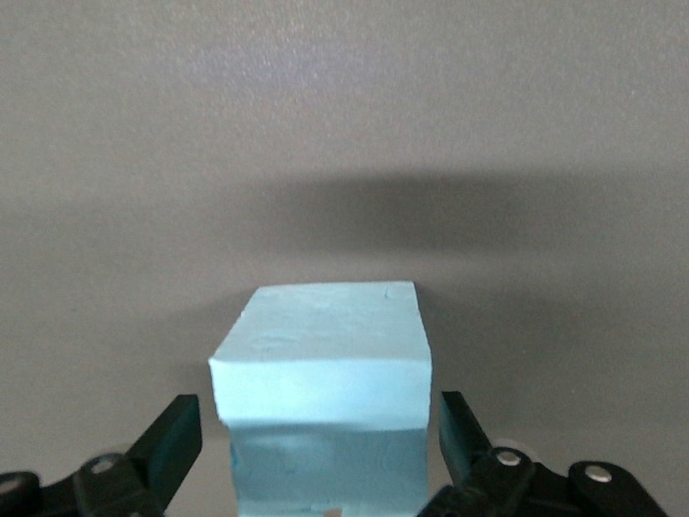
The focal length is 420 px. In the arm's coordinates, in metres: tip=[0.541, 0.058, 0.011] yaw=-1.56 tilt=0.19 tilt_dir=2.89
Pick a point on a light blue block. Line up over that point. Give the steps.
Light blue block: at (321, 366)
Spot straight below the gripper: (321, 420)
Error right in the image ≈ 0.007 m
Error up in the image ≈ 0.049 m
Image right, in the arm's axes = (cos(yaw), sin(yaw)) = (cos(-1.56), sin(-1.56)) = (0.011, -1.000)
Image up, in the arm's axes = (-sin(yaw), cos(yaw)) = (1.000, 0.011)
Move = error right × image right + error up × image up = 0.007 × (0.011, -1.000) + 0.049 × (1.000, 0.011) = (0.049, -0.006) m
New position = tip + move = (0.541, 0.058) + (0.049, -0.006) = (0.590, 0.052) m
Length of the move = √(0.049² + (-0.006)²) = 0.049 m
Lined up to begin with (within 0.02 m)? 0.049 ≥ 0.02, so no
